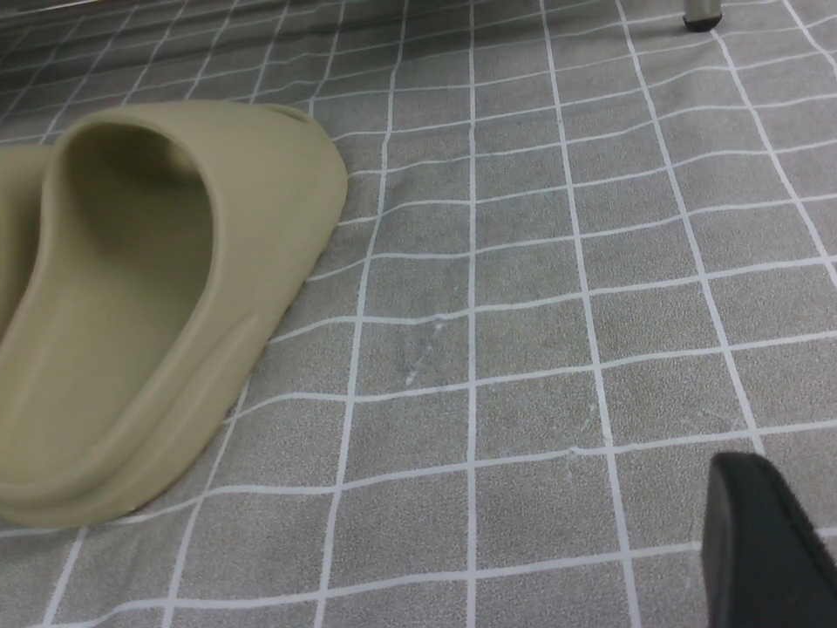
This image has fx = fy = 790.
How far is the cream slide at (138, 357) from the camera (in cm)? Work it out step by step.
Real span ≈ 19.3 cm
Opposite edges: (83, 524), (223, 102)
Apparent span = √((223 − 83)² + (524 − 102)²) = 445 px
Distance from the camera = focal length × real span ÷ apparent span = 790 × 19.3 ÷ 445 = 34.3 cm
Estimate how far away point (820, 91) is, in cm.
42.3
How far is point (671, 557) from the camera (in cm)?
25.8
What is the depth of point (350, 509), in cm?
29.7
